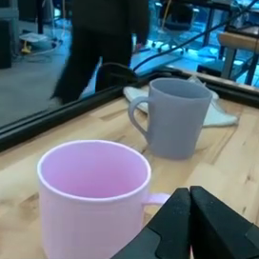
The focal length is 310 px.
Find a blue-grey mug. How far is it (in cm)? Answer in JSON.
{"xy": [175, 115], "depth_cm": 40.7}
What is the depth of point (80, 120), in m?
0.519
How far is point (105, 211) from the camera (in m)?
0.210
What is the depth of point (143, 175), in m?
0.250
